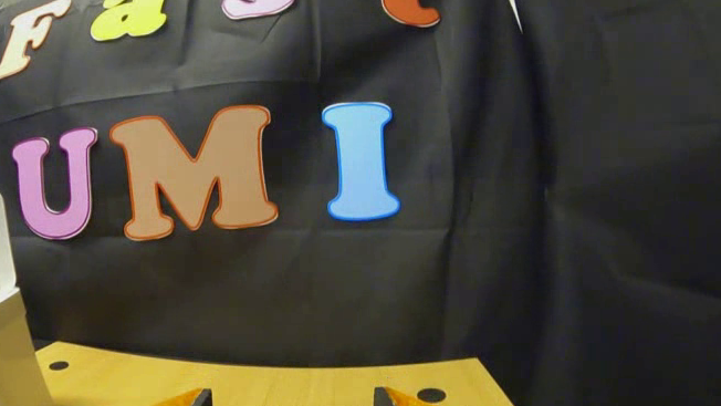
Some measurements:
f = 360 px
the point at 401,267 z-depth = 746 millimetres
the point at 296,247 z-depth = 719 millimetres
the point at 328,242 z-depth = 728 millimetres
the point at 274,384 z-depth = 560 millimetres
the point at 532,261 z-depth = 795 millimetres
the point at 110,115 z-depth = 668 millimetres
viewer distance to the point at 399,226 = 751 millimetres
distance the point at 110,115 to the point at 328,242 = 596 millimetres
